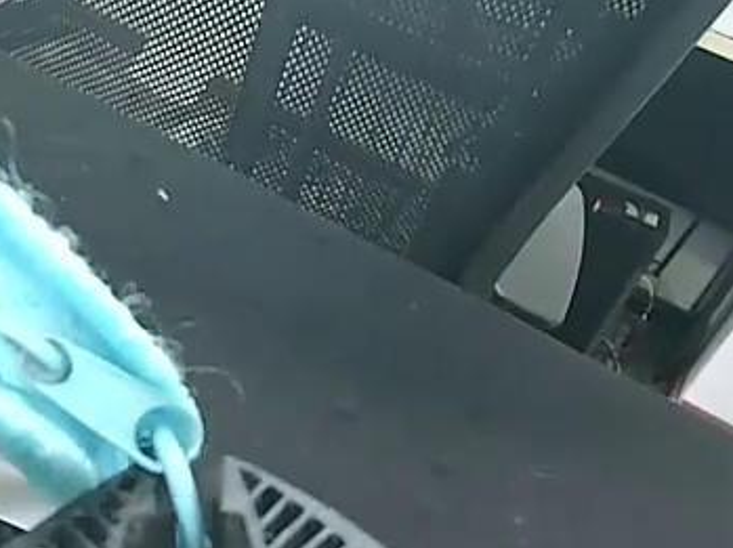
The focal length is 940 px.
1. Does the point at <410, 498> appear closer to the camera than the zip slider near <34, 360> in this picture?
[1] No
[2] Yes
[1] No
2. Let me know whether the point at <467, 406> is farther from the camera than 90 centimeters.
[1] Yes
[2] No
[2] No
